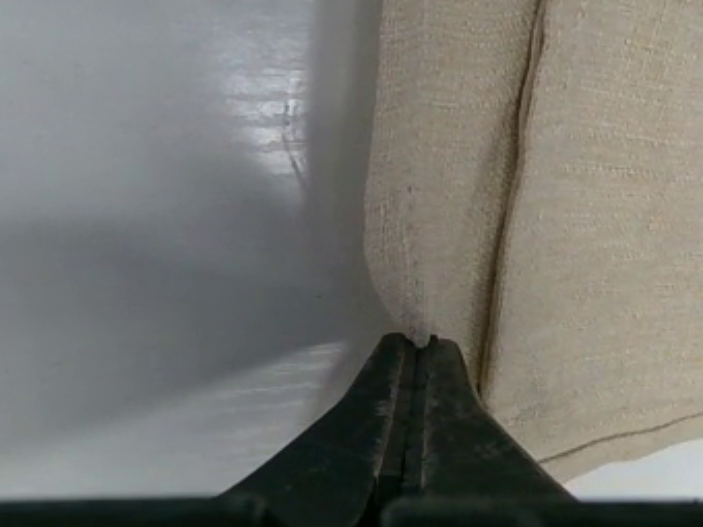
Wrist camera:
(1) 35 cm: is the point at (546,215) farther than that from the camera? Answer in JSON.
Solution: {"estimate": false}
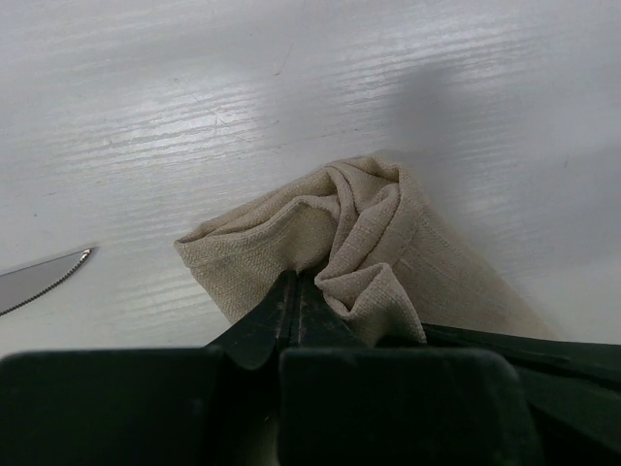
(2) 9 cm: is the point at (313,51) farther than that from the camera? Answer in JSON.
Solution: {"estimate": true}
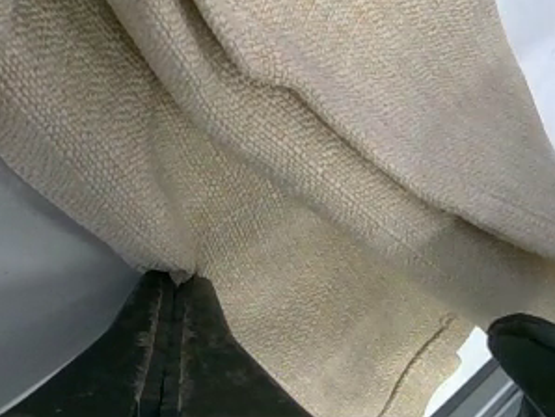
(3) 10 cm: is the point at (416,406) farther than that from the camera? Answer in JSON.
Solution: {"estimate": true}
